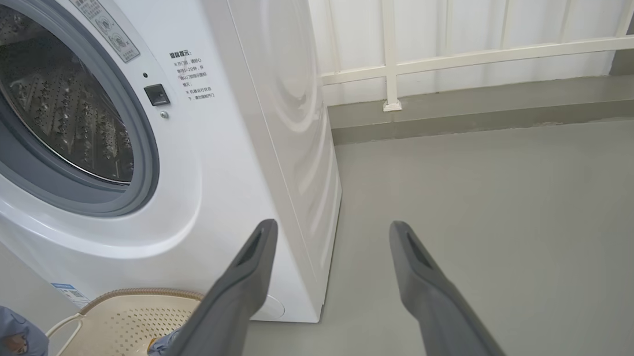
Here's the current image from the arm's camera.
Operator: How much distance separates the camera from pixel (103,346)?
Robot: It's roughly 52.3 centimetres from the lens.
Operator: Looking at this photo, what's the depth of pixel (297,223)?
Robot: The camera is 44.1 centimetres from pixel (297,223).
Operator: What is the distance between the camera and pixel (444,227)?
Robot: Estimated at 67.5 centimetres.
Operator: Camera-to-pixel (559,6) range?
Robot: Roughly 85.9 centimetres from the viewpoint.
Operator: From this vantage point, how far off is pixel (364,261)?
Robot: About 64.0 centimetres.
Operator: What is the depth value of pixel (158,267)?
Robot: It's roughly 48.4 centimetres from the lens.
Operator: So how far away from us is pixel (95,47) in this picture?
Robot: About 29.4 centimetres.
